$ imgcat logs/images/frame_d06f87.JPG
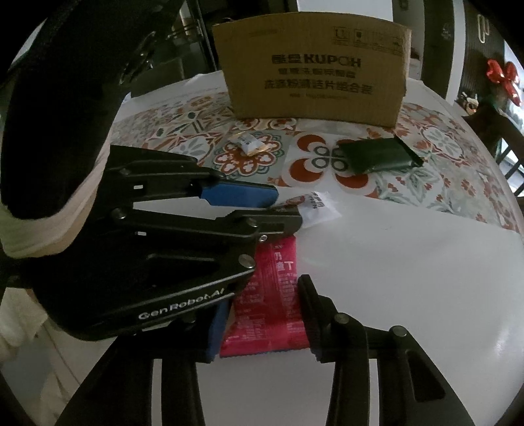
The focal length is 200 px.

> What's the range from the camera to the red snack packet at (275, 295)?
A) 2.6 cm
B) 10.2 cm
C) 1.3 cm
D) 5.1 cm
B
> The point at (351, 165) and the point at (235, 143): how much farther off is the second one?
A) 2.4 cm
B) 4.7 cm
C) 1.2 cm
B
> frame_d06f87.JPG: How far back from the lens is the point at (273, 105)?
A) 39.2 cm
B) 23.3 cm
B
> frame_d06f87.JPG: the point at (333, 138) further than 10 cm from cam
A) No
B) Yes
B
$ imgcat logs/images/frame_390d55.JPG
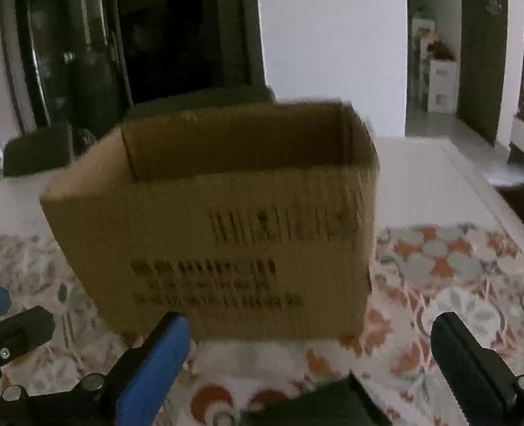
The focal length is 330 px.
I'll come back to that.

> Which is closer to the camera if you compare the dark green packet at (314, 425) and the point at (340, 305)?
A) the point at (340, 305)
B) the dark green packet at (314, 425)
B
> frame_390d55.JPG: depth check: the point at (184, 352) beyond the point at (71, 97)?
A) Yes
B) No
B
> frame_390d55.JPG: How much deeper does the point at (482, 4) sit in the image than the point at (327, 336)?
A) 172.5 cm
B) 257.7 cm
A
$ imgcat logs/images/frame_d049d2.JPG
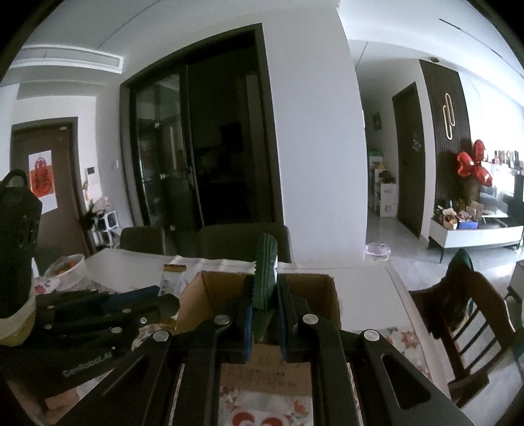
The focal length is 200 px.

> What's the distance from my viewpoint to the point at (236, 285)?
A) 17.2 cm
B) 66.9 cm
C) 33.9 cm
C
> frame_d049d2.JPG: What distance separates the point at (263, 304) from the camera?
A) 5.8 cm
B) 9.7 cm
B
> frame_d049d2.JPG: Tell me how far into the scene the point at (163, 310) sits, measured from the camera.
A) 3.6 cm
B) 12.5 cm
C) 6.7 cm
B
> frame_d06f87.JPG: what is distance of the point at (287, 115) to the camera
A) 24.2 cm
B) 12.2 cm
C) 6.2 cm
A
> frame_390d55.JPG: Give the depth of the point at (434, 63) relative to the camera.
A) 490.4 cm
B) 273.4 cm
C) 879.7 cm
B
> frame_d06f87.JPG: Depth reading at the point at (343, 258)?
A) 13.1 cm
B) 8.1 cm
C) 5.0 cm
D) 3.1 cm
A
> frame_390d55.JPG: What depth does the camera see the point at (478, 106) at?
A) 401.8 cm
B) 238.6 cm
B
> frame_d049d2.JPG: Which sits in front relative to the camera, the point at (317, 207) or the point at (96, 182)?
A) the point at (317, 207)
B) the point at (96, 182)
A
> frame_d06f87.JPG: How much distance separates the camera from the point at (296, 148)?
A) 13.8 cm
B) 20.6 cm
B
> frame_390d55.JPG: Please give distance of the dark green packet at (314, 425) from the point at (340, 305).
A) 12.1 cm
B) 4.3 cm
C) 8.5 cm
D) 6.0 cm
C
